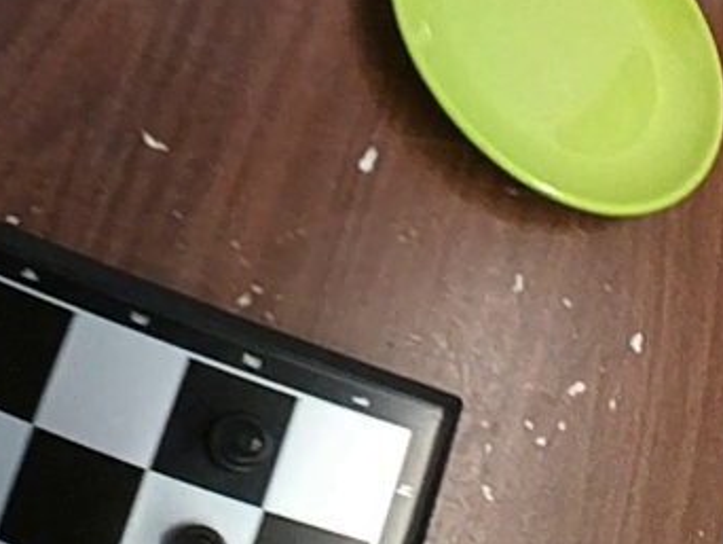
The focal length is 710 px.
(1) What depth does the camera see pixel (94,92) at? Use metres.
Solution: roughly 0.206 metres
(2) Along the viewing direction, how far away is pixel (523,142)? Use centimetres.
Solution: roughly 24.1 centimetres
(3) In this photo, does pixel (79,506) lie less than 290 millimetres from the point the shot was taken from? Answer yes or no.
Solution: yes
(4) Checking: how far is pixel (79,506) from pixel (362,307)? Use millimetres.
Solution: roughly 101 millimetres
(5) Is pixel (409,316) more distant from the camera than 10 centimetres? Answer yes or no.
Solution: yes
